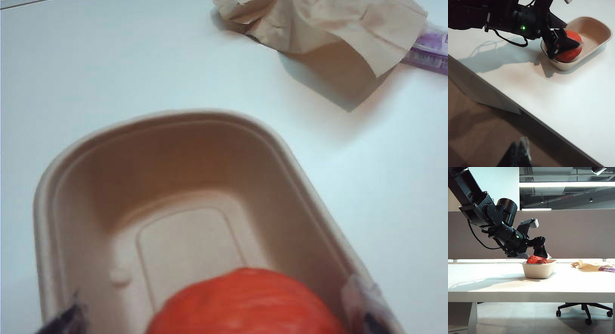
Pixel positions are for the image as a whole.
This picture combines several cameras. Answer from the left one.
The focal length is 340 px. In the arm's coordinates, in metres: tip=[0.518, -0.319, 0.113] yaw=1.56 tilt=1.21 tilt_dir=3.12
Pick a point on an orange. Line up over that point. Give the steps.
Orange: at (246, 315)
Going straight down, the gripper lands at: (214, 317)
Offset right in the image ≈ 0.009 m
Offset up in the image ≈ -0.001 m
Image right, in the arm's axes = (cos(yaw), sin(yaw)) = (cos(1.56), sin(1.56)) = (0.011, 1.000)
Image up, in the arm's axes = (-sin(yaw), cos(yaw)) = (-1.000, 0.011)
Move = offset right × image right + offset up × image up = 0.009 × (0.011, 1.000) + (-0.001) × (-1.000, 0.011) = (0.001, 0.009) m
Target = tip + move = (0.518, -0.319) + (0.001, 0.009) = (0.519, -0.310) m
Distance to move = √(0.001² + 0.009²) = 0.009 m
Lined up before the move (within 0.02 m)? 0.009 < 0.02, so yes
